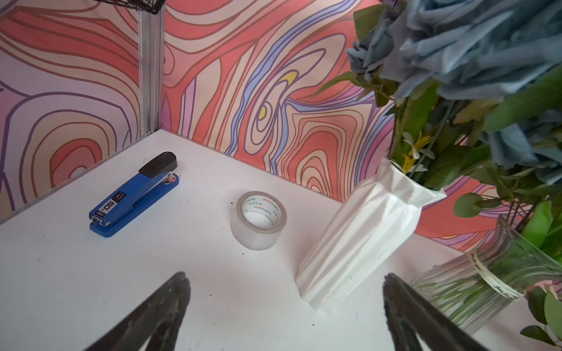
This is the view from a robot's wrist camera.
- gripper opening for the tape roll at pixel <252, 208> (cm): 9
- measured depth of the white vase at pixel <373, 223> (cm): 21
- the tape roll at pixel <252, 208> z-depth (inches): 16
